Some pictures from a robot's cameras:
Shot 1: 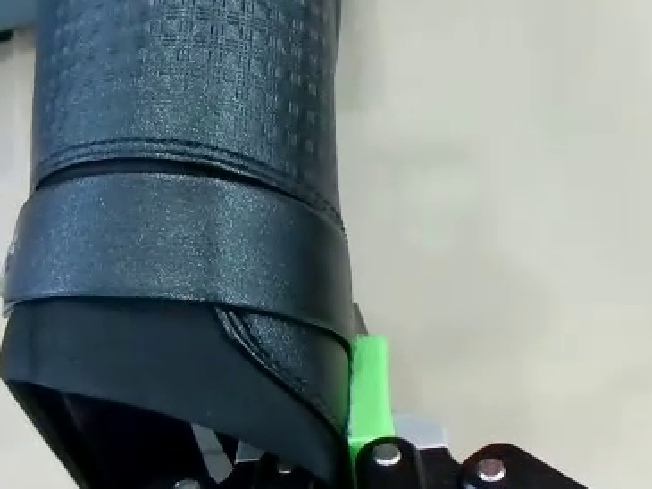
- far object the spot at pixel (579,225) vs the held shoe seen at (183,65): the spot at pixel (579,225)
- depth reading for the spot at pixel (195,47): 4.1 inches
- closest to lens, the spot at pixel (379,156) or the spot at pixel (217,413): the spot at pixel (217,413)
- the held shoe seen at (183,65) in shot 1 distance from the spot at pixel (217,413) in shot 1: 2.2 inches
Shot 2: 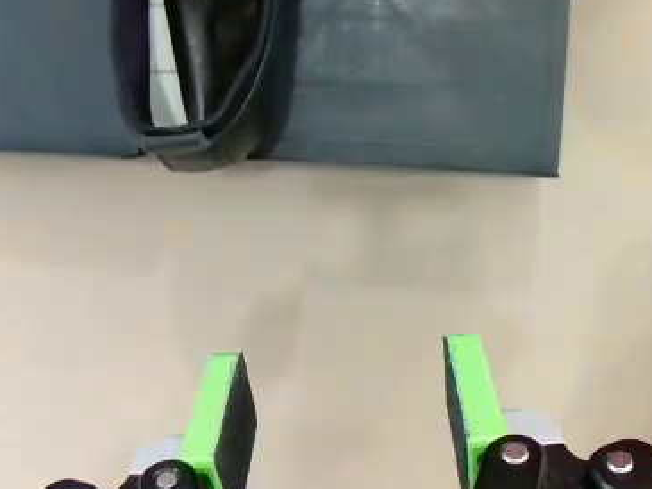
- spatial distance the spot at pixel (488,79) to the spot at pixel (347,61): 2.8 inches
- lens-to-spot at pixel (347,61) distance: 12.4 inches
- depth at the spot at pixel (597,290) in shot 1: 13.6 inches
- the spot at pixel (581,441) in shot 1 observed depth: 13.9 inches
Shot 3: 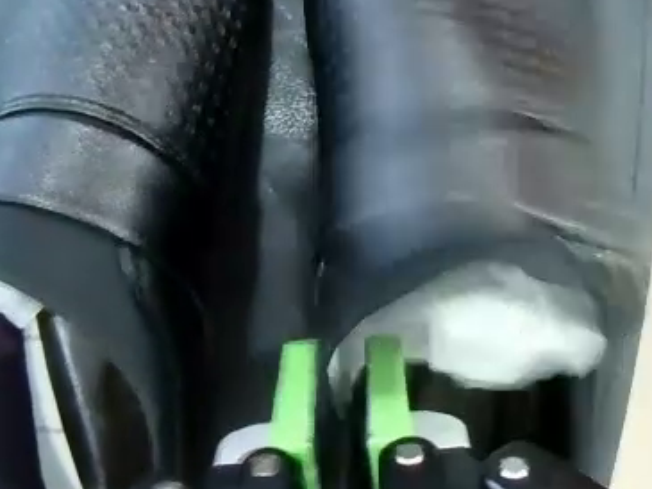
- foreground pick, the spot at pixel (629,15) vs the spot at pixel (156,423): the spot at pixel (156,423)
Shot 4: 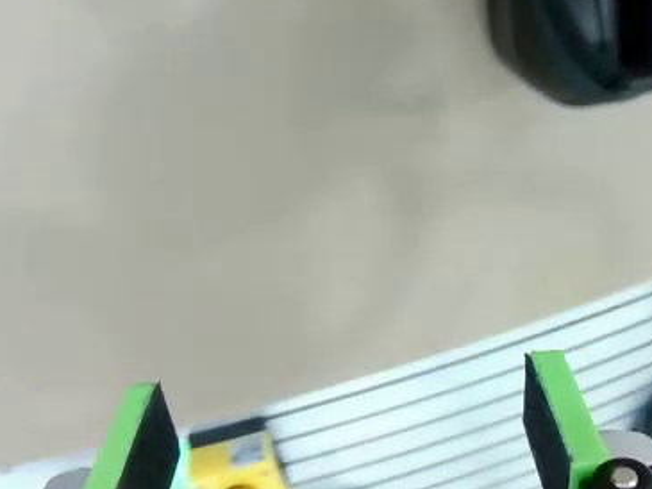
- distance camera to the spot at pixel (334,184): 13.1 inches
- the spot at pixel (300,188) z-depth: 13.1 inches
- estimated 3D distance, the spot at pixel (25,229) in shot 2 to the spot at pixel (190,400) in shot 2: 6.2 inches
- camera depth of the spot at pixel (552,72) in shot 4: 9.8 inches
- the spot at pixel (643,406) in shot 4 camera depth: 25.1 inches
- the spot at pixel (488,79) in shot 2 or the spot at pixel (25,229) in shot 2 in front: the spot at pixel (488,79) in shot 2
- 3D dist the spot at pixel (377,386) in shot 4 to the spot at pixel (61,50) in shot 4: 15.5 inches
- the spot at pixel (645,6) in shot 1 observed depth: 13.1 inches
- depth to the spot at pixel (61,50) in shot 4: 11.2 inches
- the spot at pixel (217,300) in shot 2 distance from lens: 15.4 inches
